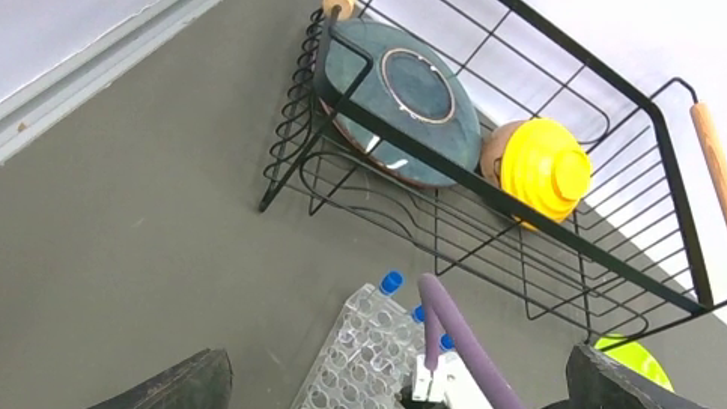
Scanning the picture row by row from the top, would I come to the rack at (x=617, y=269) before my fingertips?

Yes.

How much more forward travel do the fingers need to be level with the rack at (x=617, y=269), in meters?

0.253 m forward.

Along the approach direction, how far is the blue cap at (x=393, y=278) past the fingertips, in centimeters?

Roughly 22.7 cm.

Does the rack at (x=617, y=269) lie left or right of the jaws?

From what I can see, right.

